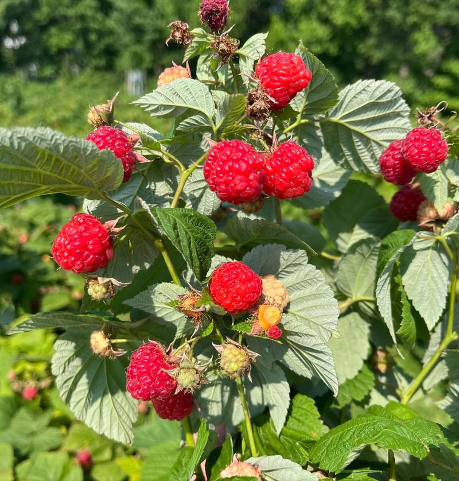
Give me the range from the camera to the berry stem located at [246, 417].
roughly 10.9 inches

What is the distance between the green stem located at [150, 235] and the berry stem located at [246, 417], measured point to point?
roughly 3.1 inches

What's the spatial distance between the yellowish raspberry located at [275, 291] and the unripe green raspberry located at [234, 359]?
roughly 1.3 inches

